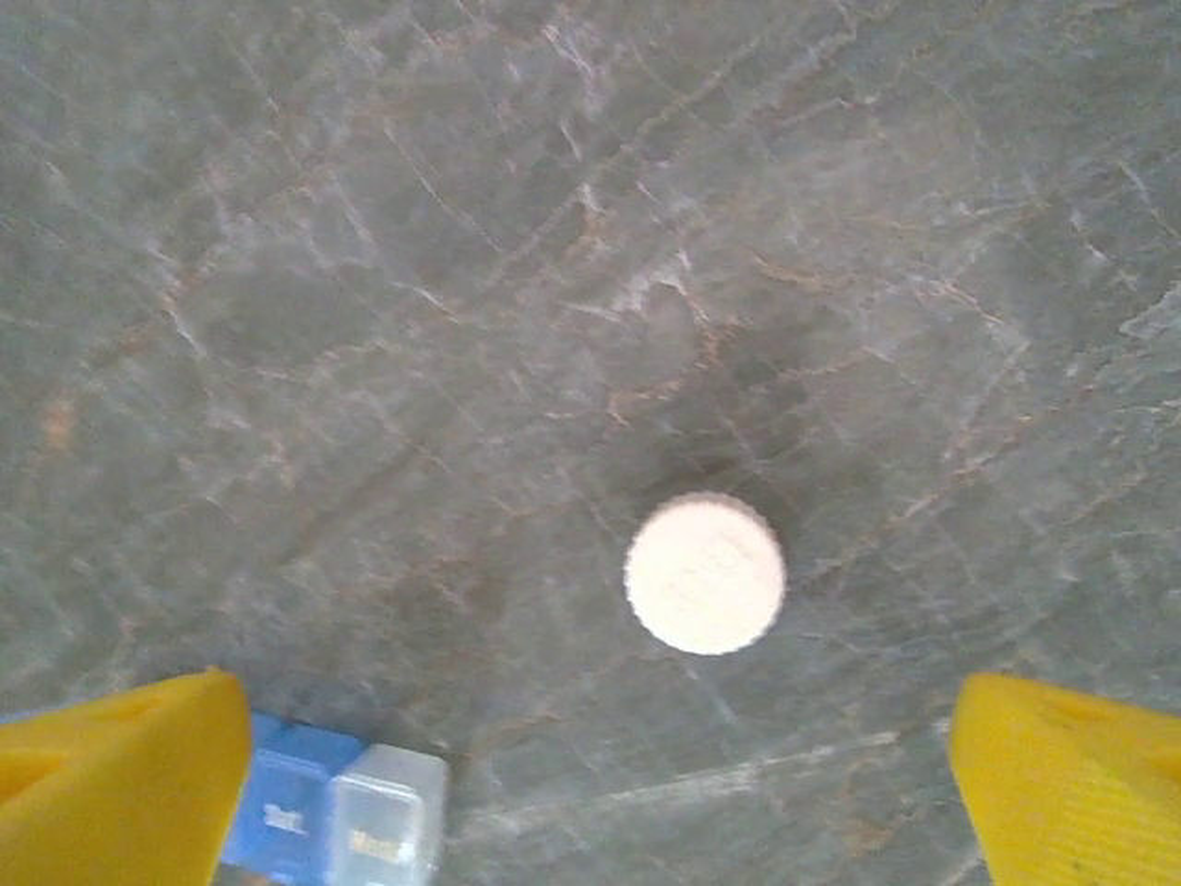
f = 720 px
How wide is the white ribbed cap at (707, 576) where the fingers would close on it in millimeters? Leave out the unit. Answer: 41
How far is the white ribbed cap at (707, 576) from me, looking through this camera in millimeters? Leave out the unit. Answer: 187
